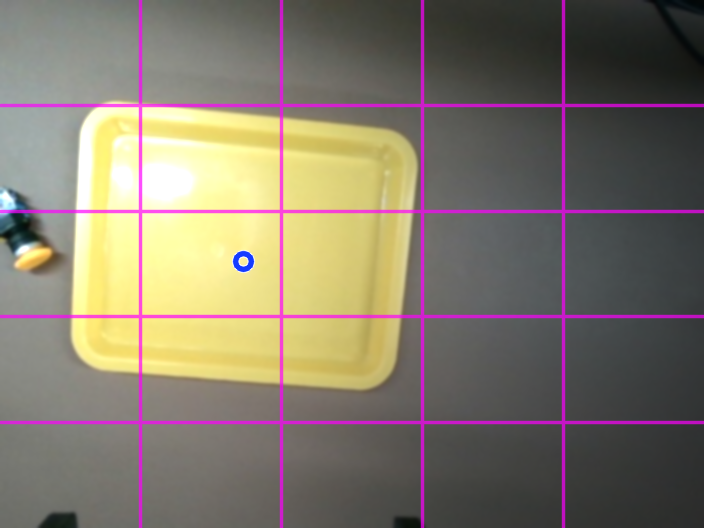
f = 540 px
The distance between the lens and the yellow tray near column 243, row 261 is 56.2 cm.
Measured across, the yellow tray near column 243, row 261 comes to 33.5 cm.
